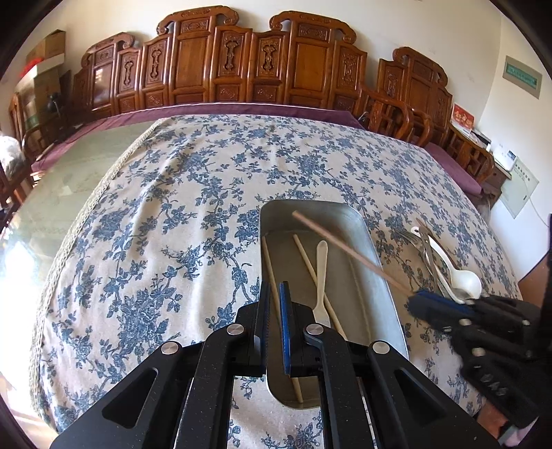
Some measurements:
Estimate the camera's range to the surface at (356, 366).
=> It's roughly 65 millimeters from the lens.
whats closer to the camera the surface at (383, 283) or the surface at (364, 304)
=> The surface at (383, 283) sits closer.
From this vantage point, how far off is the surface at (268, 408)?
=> Looks like 145 millimeters.
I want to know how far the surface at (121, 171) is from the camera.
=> I'd say 344 millimeters.
